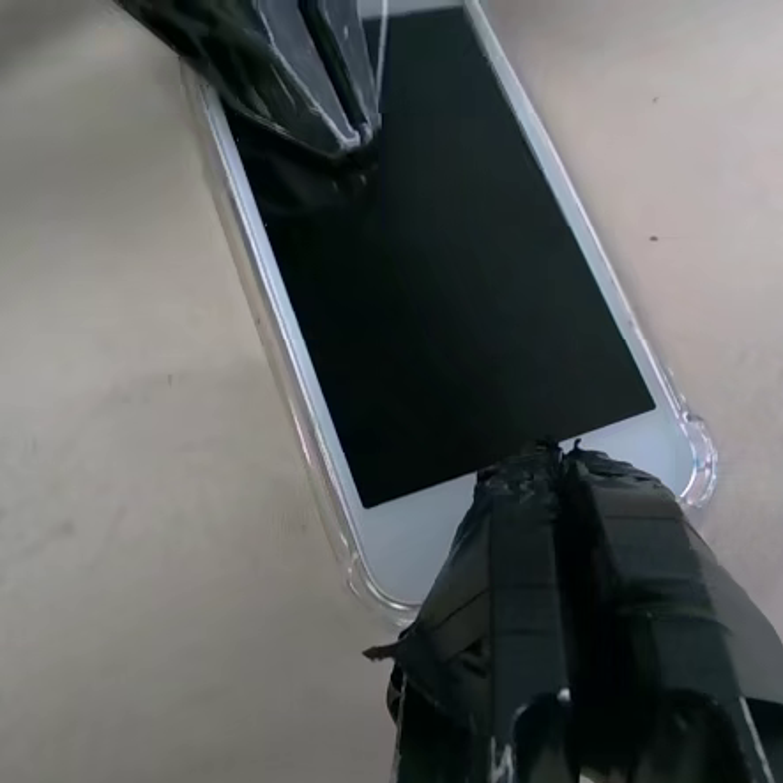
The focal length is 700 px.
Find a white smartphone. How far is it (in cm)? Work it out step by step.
Pixel: (449, 251)
Edge pixels: (269, 357), (593, 228)
Span in the image = √((593 - 269)² + (357 - 228)²) = 349 px
Actual span ≈ 6.2 cm
Depth = focal length × actual span / span in the image = 700 × 6.2 / 349 = 12.4 cm
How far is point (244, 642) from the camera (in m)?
0.10
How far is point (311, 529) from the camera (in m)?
0.11
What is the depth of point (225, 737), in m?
0.10
